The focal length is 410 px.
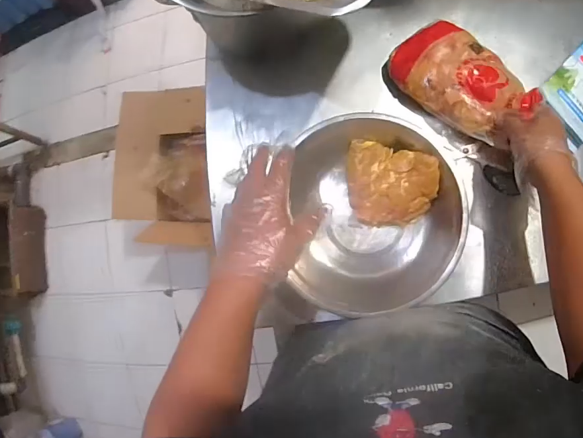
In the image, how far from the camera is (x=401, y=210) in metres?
0.52

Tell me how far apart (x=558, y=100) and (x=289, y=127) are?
1.368 ft

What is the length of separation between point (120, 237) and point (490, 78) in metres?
1.43

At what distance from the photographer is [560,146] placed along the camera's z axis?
0.40 meters

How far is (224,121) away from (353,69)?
0.696ft

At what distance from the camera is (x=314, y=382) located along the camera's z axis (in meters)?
0.34

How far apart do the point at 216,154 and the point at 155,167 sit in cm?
59.4

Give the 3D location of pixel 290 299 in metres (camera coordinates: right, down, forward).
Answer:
(-0.004, 0.114, 0.575)

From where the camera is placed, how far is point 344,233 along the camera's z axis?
577 millimetres

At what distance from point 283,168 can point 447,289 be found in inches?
11.03

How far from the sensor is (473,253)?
1.733 ft

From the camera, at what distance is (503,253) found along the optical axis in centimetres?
53.5

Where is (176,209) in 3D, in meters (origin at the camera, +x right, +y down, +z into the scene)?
(-0.343, -0.023, 1.164)

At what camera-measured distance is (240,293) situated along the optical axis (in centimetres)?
41.0

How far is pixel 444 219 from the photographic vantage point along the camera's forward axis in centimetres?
50.4

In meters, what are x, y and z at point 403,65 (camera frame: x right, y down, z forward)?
(0.153, -0.218, 0.530)

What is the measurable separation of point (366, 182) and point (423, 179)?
0.08m

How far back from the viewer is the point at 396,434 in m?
0.24
